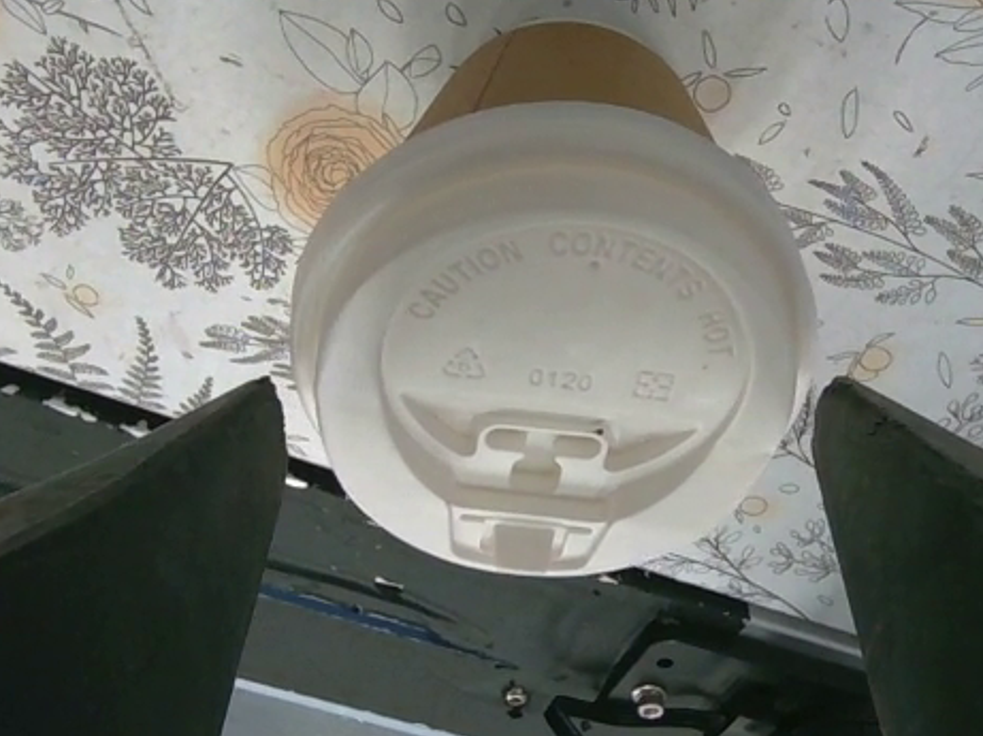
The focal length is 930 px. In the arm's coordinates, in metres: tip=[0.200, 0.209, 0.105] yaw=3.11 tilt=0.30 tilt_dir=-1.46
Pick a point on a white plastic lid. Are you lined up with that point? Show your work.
White plastic lid: pixel (553, 291)
Going straight down, the gripper lands at: (547, 399)
Error right in the image ≈ 0.000 m
Error up in the image ≈ 0.022 m
Image right, in the arm's axes = (cos(yaw), sin(yaw)) = (cos(3.11), sin(3.11)) = (-1.000, 0.032)
Image up, in the arm's axes = (-sin(yaw), cos(yaw)) = (-0.032, -1.000)
Move = error right × image right + error up × image up = 0.000 × (-1.000, 0.032) + 0.022 × (-0.032, -1.000) = (-0.001, -0.022) m
New position = tip + move = (0.200, 0.209) + (-0.001, -0.022) = (0.199, 0.187) m
Distance to move = √((-0.001)² + (-0.022)²) = 0.022 m
Lined up (within 0.02 m)? 0.022 ≥ 0.02, so no
